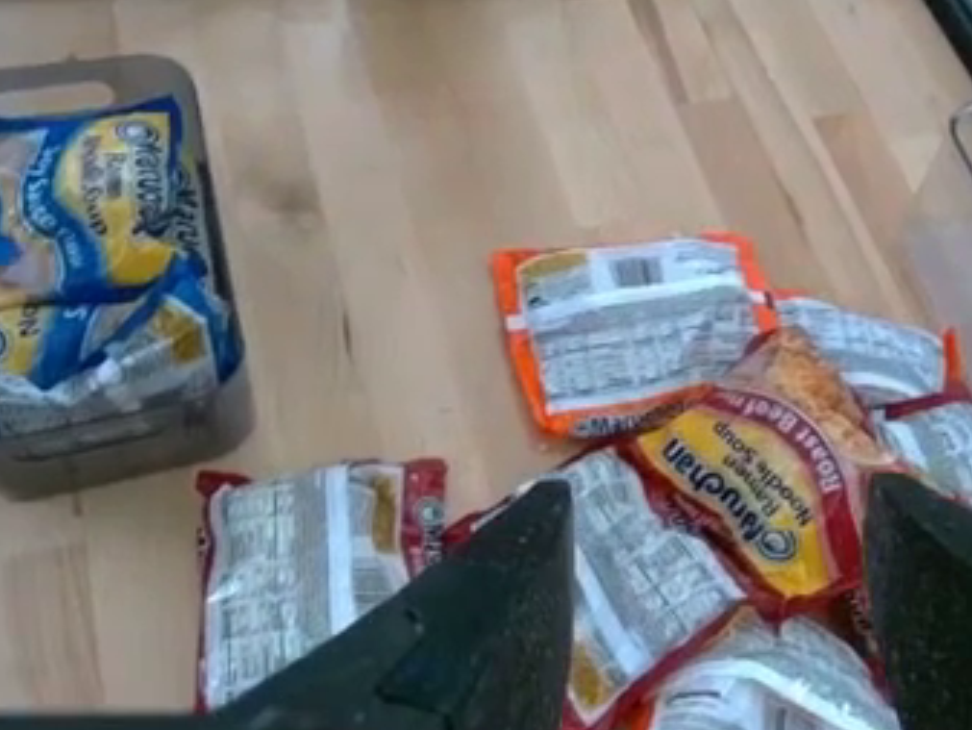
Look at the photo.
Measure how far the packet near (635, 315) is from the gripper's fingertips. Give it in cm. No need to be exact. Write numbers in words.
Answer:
Forty centimetres.
